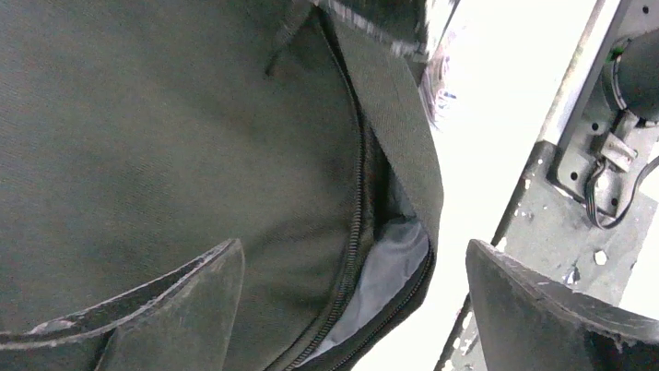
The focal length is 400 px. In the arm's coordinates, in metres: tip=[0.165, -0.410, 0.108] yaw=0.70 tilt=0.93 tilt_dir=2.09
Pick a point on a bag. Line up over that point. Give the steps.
Bag: at (197, 146)
Going straight down, the gripper lands at: (324, 238)
Gap right in the picture ~ -0.064 m
Gap up in the picture ~ 0.046 m
Picture right, in the arm's axes = (cos(yaw), sin(yaw)) = (cos(0.70), sin(0.70)) = (0.765, 0.644)
Picture up, in the arm's axes = (-sin(yaw), cos(yaw)) = (-0.644, 0.765)
Move = gap right * picture right + gap up * picture up = -0.064 * (0.765, 0.644) + 0.046 * (-0.644, 0.765) = (-0.079, -0.006) m
New position = tip + move = (0.165, -0.410) + (-0.079, -0.006) = (0.086, -0.416) m
Distance to move = sqrt((-0.079)**2 + (-0.006)**2) = 0.079 m
Lined up before the move (within 0.02 m)? 0.079 >= 0.02, so no
